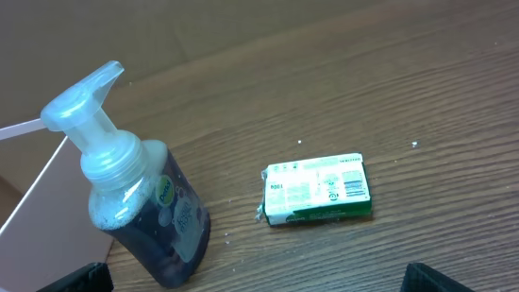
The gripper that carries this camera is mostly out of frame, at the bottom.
Looking at the image, how far left or right of the fingertips is the box near <12, 256>, in m? -> left 0.162 meters
How close are the fingertips to the bottle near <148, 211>, distance-wise, in m? -> 0.134 meters
Please tell me the depth of the box near <12, 256> as seen from the camera. In m, please. -> 0.205 meters
